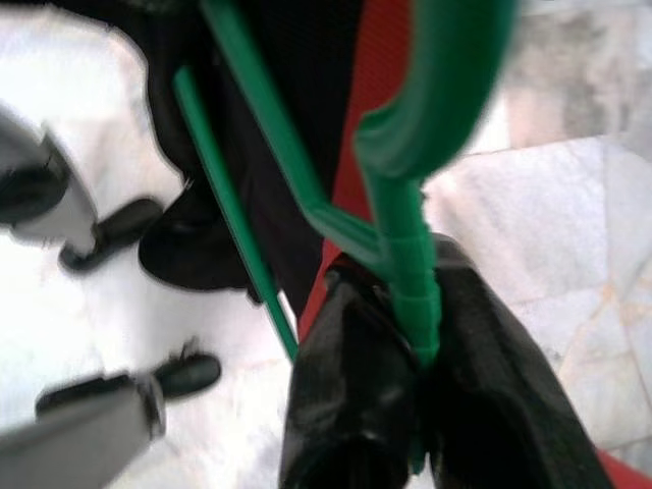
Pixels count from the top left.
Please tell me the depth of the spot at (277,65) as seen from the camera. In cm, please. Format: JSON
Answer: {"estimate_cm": 9.1}
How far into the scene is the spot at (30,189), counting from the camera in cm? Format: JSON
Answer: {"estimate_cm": 37.9}
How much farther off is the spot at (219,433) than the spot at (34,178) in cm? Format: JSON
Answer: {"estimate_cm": 30.6}
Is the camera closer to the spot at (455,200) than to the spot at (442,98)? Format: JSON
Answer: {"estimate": false}
